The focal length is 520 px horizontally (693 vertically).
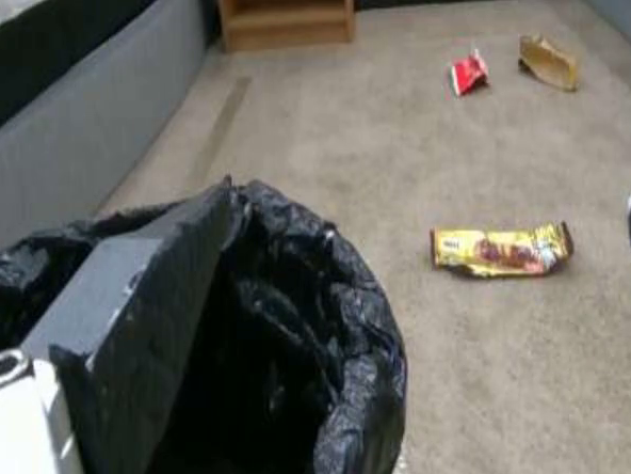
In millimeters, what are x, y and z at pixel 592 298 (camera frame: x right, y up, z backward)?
(382, -64, -676)

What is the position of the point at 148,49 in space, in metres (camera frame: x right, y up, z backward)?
(-0.364, 0.313, -1.212)

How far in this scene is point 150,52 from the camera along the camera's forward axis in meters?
1.220

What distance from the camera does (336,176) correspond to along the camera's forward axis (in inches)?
39.93

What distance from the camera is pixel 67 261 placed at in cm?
36.5

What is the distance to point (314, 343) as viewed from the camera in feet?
1.146

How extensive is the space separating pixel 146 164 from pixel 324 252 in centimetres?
88.5

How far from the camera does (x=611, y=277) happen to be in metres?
0.701

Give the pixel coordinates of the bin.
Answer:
[326,405]

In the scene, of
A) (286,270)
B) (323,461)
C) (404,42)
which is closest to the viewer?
(323,461)

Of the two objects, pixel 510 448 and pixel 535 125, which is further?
pixel 535 125

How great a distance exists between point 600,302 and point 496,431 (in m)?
0.240

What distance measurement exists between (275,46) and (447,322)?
1142 mm

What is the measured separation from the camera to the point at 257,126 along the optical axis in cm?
122.6

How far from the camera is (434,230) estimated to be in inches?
31.35

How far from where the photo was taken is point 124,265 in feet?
0.341

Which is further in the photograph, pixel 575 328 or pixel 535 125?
pixel 535 125

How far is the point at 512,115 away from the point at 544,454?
721 millimetres
